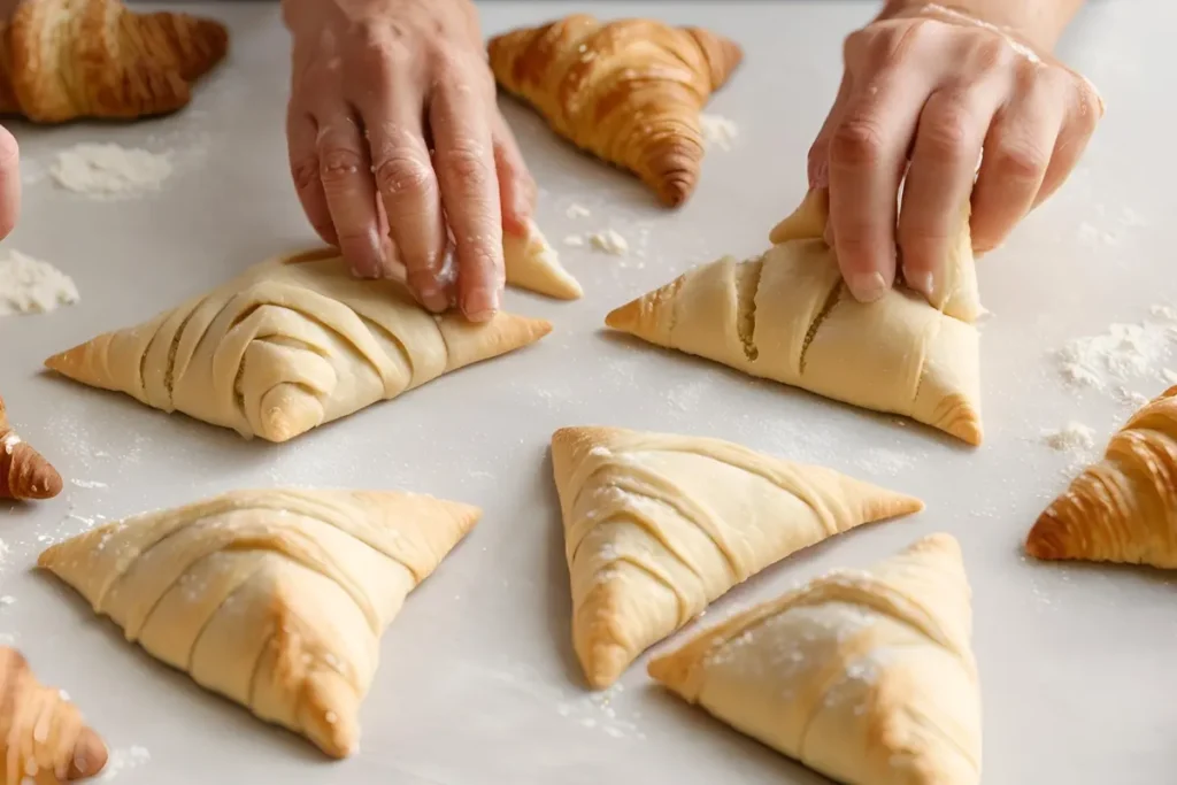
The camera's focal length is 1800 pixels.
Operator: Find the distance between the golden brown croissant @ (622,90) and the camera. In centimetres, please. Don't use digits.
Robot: sixty-five centimetres
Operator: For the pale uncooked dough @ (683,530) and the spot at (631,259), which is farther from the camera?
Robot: the spot at (631,259)
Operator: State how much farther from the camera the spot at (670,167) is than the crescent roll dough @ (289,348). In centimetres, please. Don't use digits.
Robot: nine centimetres
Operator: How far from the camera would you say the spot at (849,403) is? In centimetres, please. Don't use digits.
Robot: fifty-six centimetres
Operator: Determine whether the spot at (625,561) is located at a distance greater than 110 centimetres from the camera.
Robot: no
